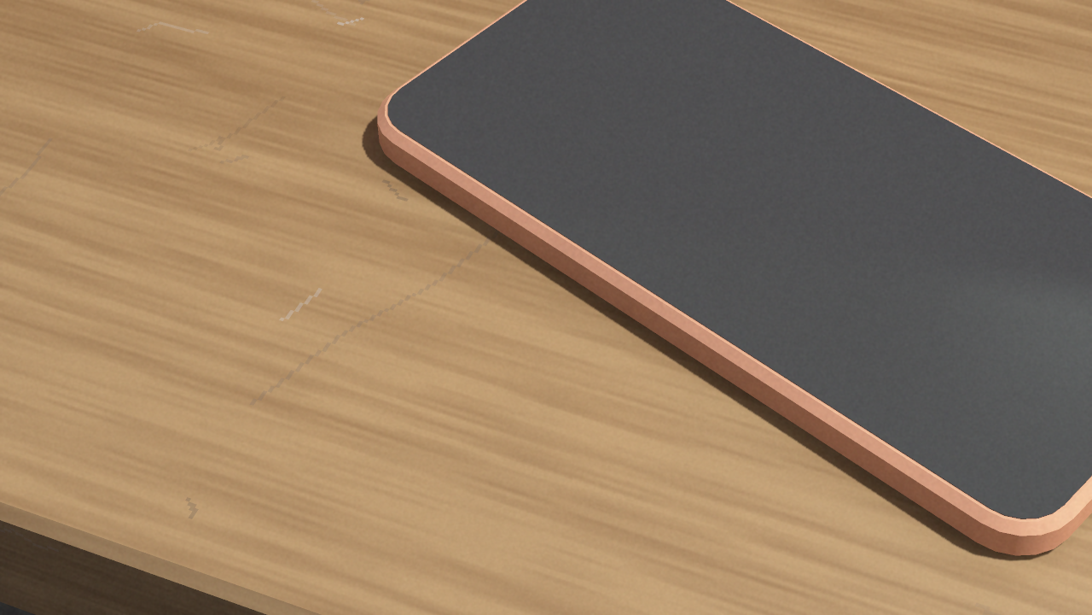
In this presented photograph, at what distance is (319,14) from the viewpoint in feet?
1.369

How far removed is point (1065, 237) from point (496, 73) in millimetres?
108

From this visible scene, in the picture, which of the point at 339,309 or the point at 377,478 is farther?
the point at 339,309

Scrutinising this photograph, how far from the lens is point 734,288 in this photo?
353 mm

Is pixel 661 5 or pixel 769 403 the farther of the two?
pixel 661 5

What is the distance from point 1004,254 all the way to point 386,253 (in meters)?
0.107

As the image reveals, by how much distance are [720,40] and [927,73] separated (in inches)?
1.60

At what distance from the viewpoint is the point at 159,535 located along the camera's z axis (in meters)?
0.330

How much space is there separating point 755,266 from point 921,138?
0.045 meters

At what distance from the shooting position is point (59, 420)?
347 millimetres

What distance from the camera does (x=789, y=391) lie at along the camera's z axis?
338 mm

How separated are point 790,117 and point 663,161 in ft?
0.085

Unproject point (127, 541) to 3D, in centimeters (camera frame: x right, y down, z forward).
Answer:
(-6.6, 3.7, 33.0)

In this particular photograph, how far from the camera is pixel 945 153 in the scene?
0.374 meters

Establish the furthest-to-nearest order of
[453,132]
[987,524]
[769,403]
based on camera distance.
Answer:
[453,132]
[769,403]
[987,524]

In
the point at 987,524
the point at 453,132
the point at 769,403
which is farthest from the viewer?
the point at 453,132

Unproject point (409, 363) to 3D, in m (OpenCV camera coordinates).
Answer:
(-0.023, 0.009, 0.354)

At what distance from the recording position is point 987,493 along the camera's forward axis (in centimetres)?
32.2

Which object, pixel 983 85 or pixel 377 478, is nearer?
pixel 377 478

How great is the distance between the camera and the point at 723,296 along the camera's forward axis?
0.352 m

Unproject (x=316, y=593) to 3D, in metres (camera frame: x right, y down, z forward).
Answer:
(-0.035, 0.044, 0.322)

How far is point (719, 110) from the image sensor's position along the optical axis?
0.383 meters
